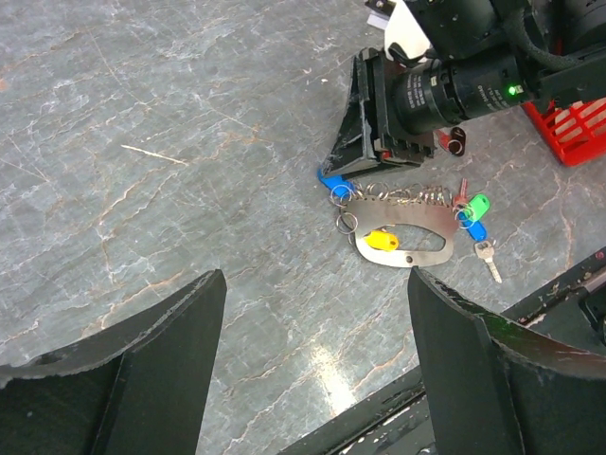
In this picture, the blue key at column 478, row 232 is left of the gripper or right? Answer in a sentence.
The lateral correction needed for the blue key at column 478, row 232 is to the right.
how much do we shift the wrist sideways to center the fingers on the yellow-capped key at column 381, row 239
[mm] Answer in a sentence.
Laterally, the yellow-capped key at column 381, row 239 lies away from the gripper tips by 68 mm to the right.
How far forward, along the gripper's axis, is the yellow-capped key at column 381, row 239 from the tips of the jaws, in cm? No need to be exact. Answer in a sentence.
Ignoring sideways offset, the yellow-capped key at column 381, row 239 is ahead of the fingertips along the approach axis by 20 cm.
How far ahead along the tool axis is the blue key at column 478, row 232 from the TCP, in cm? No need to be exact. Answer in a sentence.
The blue key at column 478, row 232 lies ahead of the gripper tips, along the gripper axis, by 23 cm.
